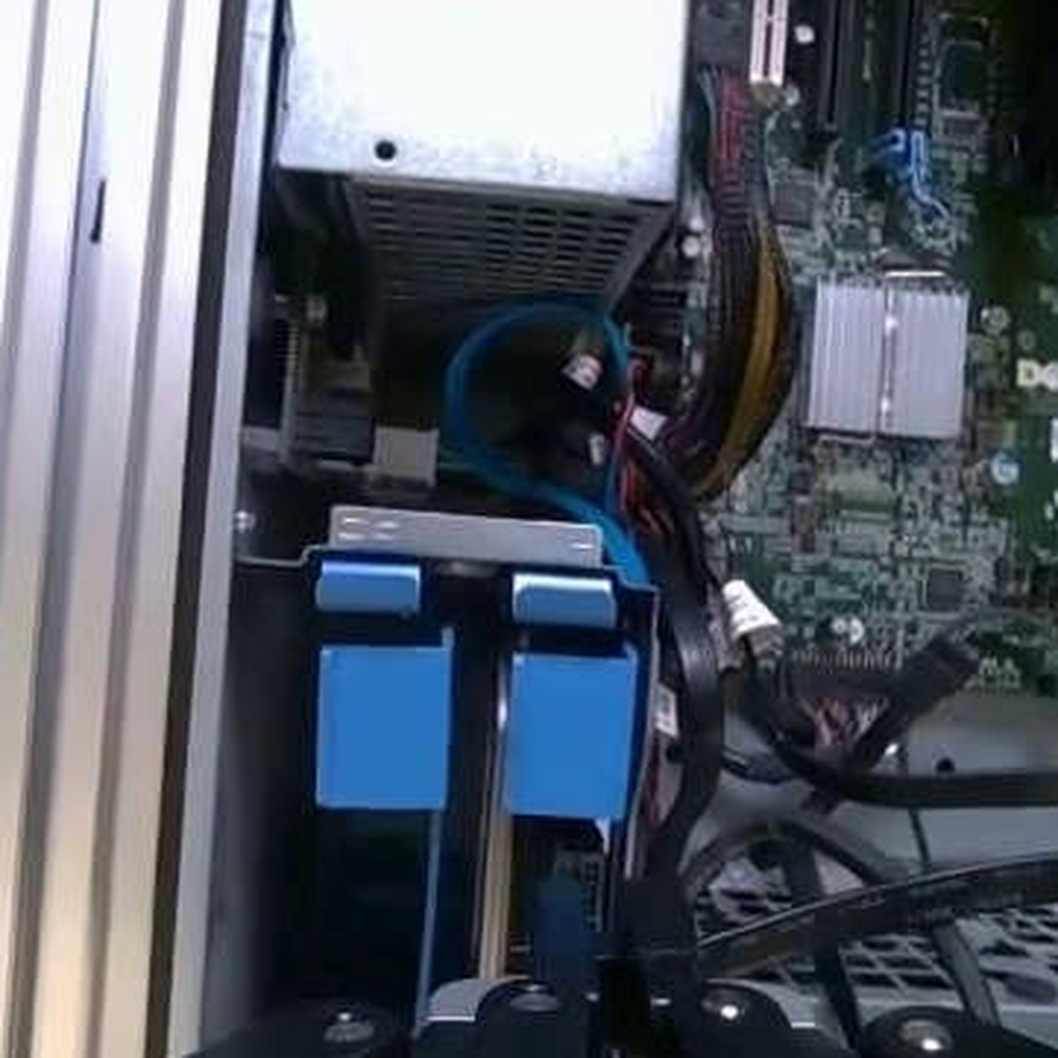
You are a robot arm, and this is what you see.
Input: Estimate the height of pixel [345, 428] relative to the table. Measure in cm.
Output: 14.4 centimetres
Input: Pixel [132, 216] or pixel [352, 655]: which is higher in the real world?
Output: pixel [352, 655]
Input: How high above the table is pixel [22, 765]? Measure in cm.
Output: 0.0 centimetres
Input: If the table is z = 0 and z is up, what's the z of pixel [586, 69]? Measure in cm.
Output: 17.0 centimetres
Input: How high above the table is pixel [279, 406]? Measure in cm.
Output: 14.8 centimetres
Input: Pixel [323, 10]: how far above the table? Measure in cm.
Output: 17.0 centimetres
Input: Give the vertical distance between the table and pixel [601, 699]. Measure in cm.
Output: 16.1 centimetres
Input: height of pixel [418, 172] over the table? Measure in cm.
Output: 17.0 centimetres
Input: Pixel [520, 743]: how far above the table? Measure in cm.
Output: 16.1 centimetres
